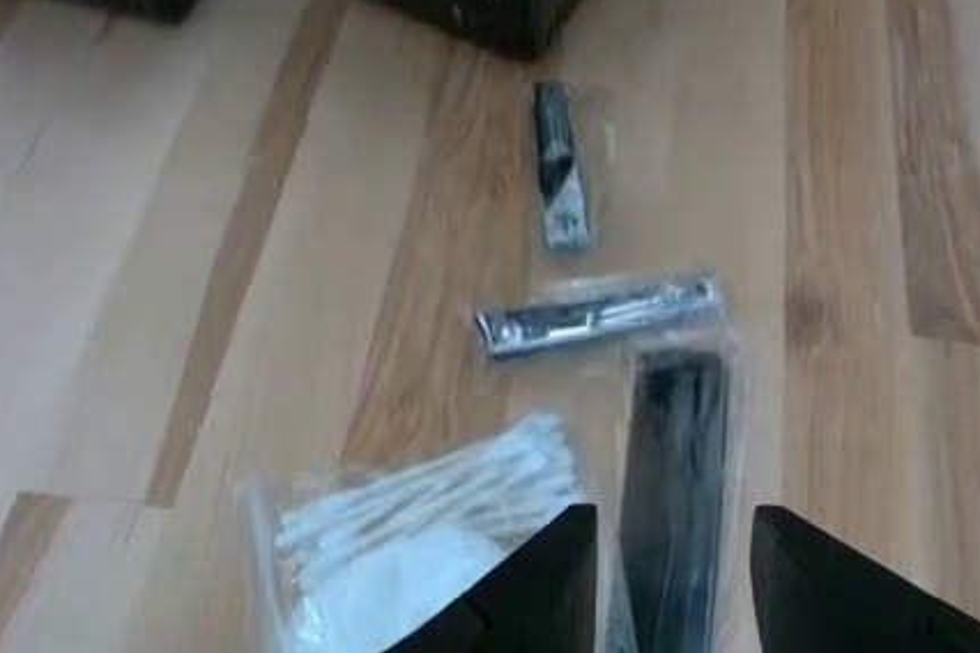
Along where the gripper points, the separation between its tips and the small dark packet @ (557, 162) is 18.6 cm.
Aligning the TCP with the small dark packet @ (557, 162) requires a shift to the left.
